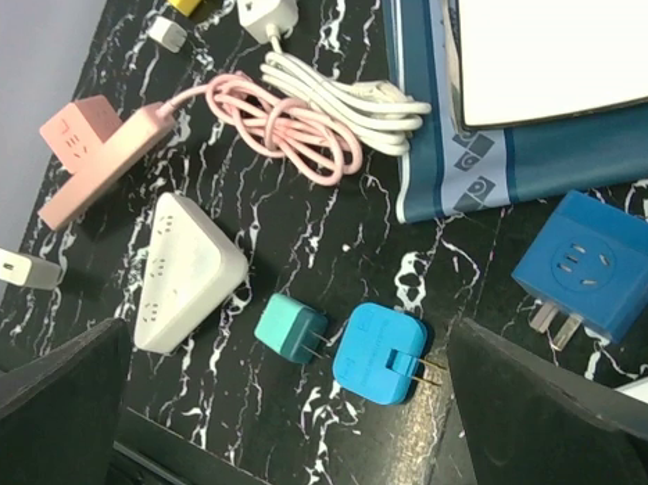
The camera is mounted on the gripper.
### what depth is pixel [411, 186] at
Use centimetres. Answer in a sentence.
The camera sees pixel [411, 186] at a depth of 41.6 cm.

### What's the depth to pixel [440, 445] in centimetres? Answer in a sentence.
Measured from the camera, pixel [440, 445] is 36.1 cm away.

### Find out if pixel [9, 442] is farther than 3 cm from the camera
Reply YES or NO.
YES

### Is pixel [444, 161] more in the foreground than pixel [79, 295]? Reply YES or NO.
YES

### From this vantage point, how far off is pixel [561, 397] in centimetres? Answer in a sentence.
Looking through the camera, pixel [561, 397] is about 9.3 cm away.

